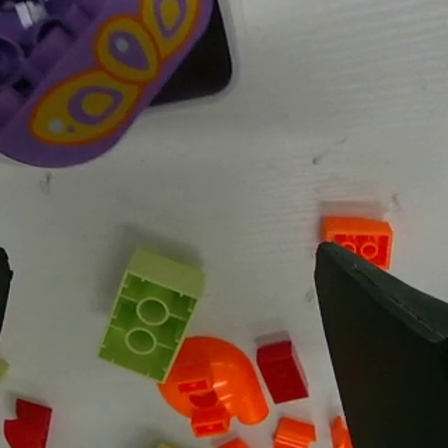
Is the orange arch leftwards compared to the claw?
no
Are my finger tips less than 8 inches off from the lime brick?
yes
